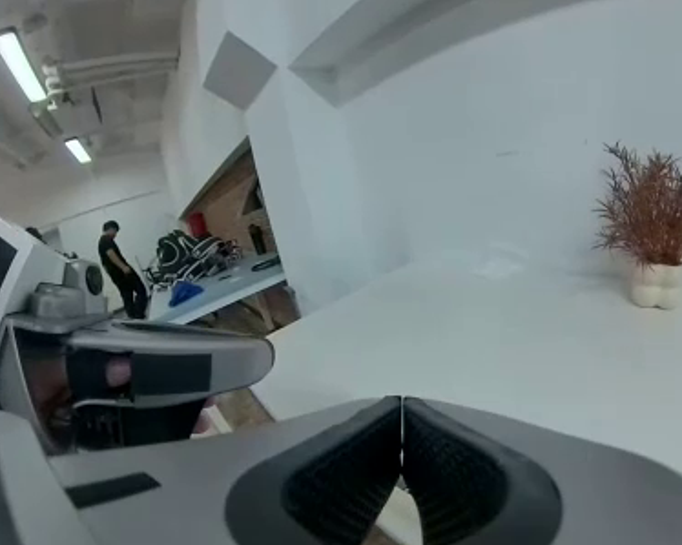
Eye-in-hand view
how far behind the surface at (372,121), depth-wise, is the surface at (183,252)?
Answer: 37.0 in
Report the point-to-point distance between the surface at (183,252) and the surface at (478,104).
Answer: 71.4 in
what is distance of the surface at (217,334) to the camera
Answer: 6.3 in
